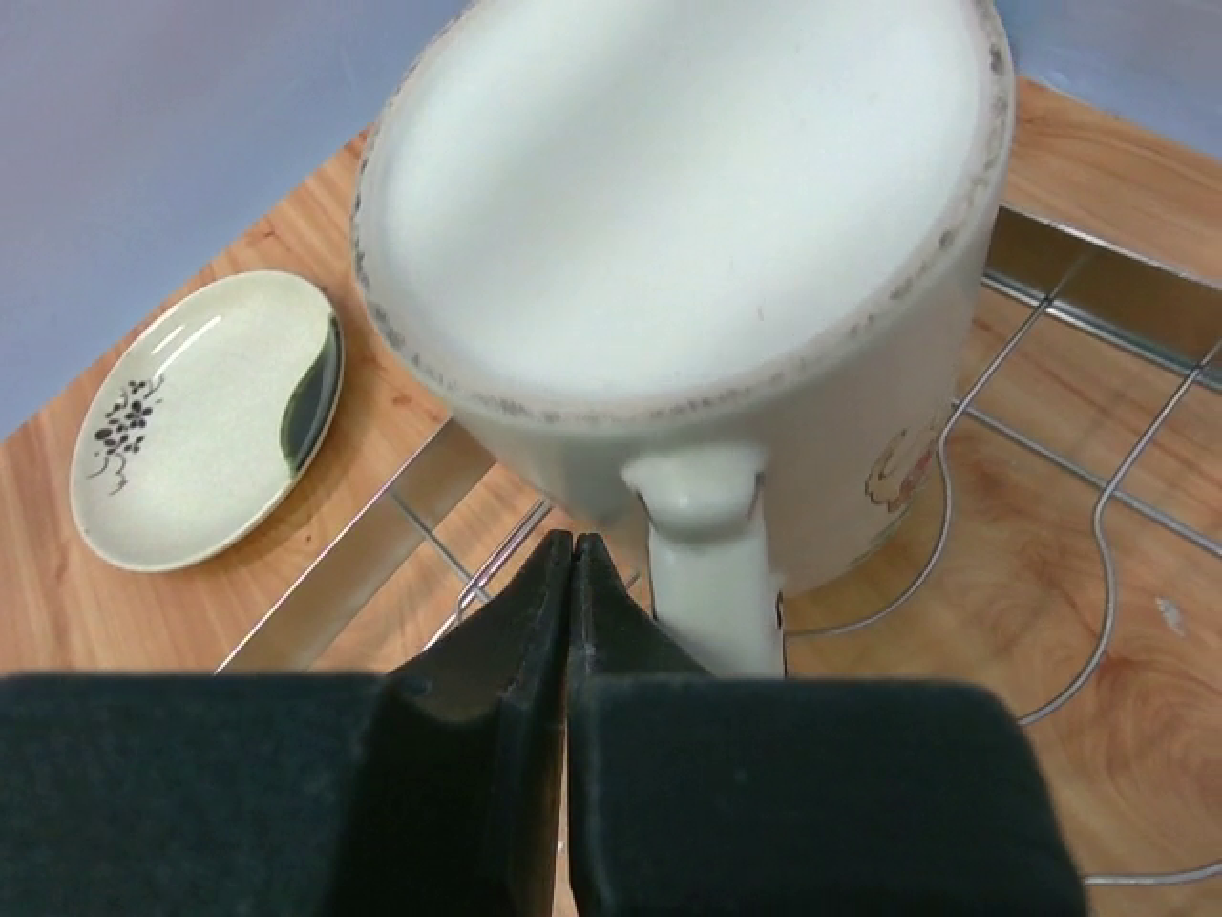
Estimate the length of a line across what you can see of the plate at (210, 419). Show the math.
Actual size ≈ 15.0 cm
Edges: (101, 554), (315, 287)
Size in the image = sqrt((315 - 101)^2 + (554 - 287)^2) = 342 px
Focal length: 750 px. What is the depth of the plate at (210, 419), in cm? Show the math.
Depth = focal length * actual size / size in the image = 750 * 15.0 / 342 = 32.9 cm
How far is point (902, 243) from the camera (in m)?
0.094
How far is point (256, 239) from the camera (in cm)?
40.4
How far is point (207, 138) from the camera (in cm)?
41.5
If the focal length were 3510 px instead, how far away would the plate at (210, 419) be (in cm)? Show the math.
Depth = focal length * actual size / size in the image = 3510 * 15.0 / 342 = 153.9 cm
